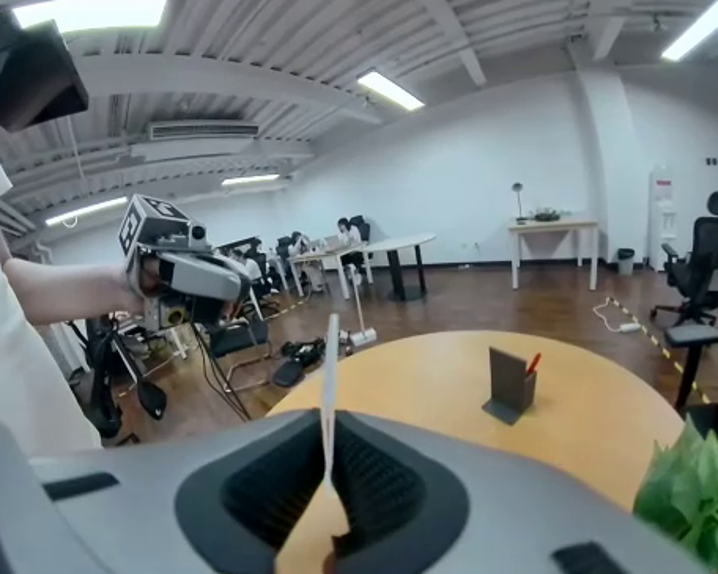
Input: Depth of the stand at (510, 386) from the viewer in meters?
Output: 0.43
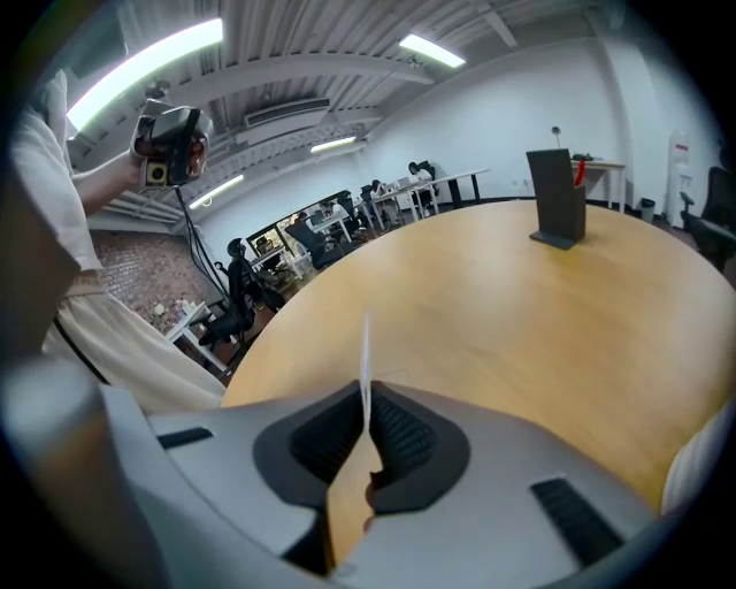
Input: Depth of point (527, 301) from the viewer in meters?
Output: 0.16
